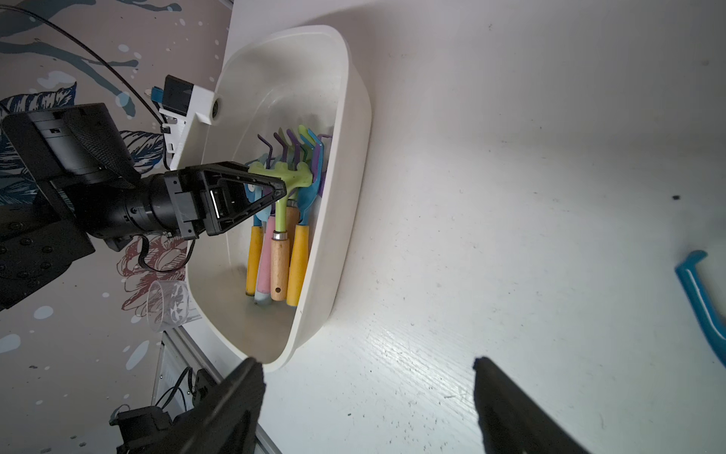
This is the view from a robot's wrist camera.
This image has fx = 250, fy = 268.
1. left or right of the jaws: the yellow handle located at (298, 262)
left
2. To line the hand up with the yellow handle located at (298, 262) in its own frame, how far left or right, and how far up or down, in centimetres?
left by 8.3 and down by 9.8
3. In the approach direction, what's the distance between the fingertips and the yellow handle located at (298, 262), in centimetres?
21.1
